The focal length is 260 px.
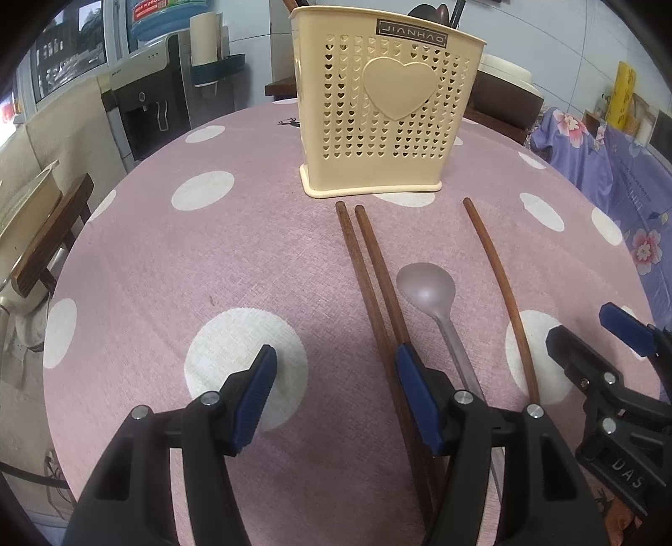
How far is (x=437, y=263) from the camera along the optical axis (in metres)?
0.167

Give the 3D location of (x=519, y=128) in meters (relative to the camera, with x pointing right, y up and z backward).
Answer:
(0.516, 0.434, -0.491)

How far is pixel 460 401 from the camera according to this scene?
0.225 ft

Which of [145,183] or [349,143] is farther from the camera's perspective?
[145,183]

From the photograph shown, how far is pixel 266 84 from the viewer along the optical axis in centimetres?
64.2

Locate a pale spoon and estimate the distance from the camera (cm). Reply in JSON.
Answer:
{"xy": [429, 290], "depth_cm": 15.2}

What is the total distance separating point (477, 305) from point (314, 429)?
0.397 ft

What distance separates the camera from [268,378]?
0.100 m

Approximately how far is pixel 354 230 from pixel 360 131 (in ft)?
0.248

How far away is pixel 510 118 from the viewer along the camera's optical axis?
1.552 feet

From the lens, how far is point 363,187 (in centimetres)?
20.9

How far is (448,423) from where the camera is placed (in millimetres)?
64

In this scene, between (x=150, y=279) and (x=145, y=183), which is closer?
(x=150, y=279)

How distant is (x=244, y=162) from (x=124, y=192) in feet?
0.562

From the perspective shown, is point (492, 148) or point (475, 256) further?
point (492, 148)

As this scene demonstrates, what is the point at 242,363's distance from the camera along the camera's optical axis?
0.122m

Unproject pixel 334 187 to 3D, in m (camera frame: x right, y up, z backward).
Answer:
(-0.002, 0.079, -0.204)

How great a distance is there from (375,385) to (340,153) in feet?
0.529
